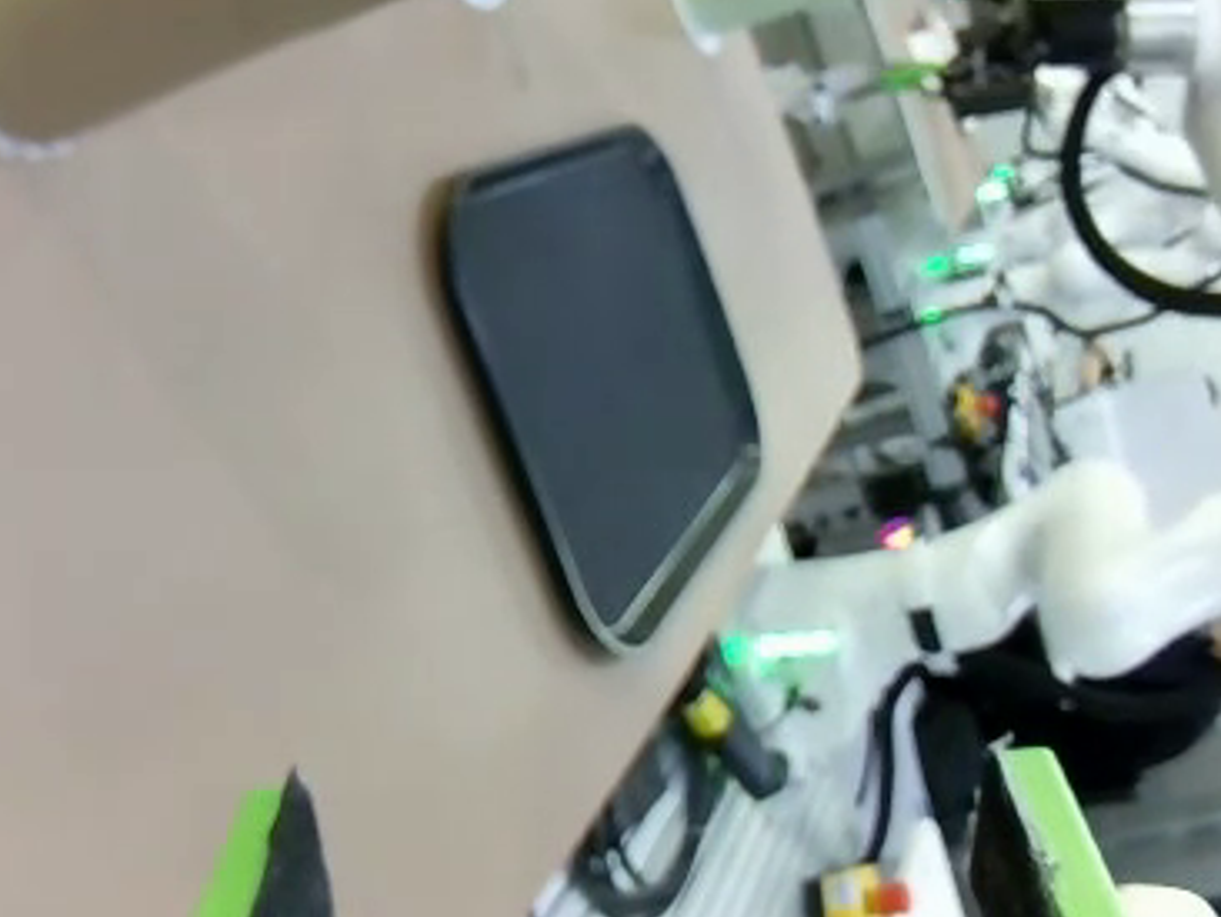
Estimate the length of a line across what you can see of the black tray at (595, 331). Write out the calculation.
True size: about 26.1 cm
Edge pixels: (534, 157), (684, 581)
Apparent size = sqrt((684 - 534)^2 + (581 - 157)^2) = 450 px
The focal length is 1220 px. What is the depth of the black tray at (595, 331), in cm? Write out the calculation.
Distance from the camera = focal length * true size / apparent size = 1220 * 26.1 / 450 = 70.8 cm
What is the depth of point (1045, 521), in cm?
102.5
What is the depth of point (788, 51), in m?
3.606
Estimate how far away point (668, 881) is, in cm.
90.2
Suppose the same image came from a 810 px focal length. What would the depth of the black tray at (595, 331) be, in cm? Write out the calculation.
Distance from the camera = focal length * true size / apparent size = 810 * 26.1 / 450 = 47.0 cm
